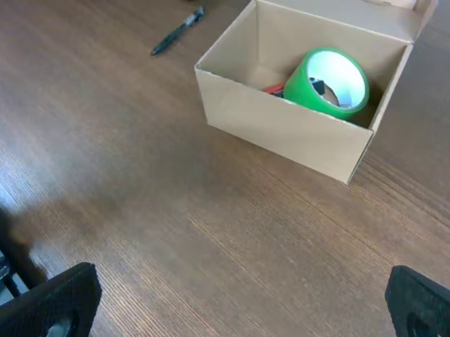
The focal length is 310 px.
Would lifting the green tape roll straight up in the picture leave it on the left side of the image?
No
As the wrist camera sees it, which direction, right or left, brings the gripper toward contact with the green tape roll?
Right
